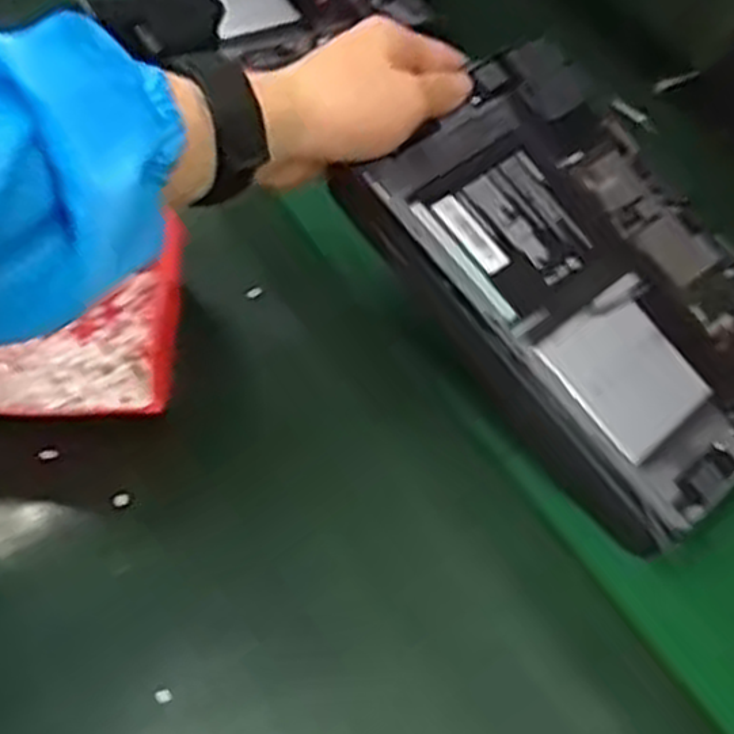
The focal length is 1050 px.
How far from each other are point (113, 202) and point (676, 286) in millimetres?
305

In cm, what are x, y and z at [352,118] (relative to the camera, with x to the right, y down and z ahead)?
(-0.6, -11.0, 48.9)

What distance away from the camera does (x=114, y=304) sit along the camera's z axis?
57.6 centimetres

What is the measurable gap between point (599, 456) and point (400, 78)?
0.202 metres

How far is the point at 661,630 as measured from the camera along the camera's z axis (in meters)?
0.476

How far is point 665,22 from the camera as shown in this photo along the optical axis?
1003 millimetres

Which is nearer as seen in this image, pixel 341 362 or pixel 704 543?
pixel 704 543

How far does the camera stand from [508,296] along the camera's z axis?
0.521 metres

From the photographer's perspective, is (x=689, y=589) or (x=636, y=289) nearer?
(x=689, y=589)

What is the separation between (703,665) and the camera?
1.521 ft

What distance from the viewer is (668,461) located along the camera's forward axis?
19.97 inches

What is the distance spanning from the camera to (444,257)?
20.44 inches

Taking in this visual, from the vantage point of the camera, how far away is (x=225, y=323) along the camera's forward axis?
589 mm

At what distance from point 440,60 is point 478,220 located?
0.086 meters

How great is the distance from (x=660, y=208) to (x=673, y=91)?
0.217 meters

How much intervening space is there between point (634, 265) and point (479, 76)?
131mm

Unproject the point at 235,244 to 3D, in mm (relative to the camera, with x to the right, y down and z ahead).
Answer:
(-72, -66, 594)

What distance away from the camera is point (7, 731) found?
0.441 m

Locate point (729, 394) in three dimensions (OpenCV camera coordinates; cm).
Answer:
(18.9, 1.4, 53.9)

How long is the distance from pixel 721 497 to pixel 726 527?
1.01 inches
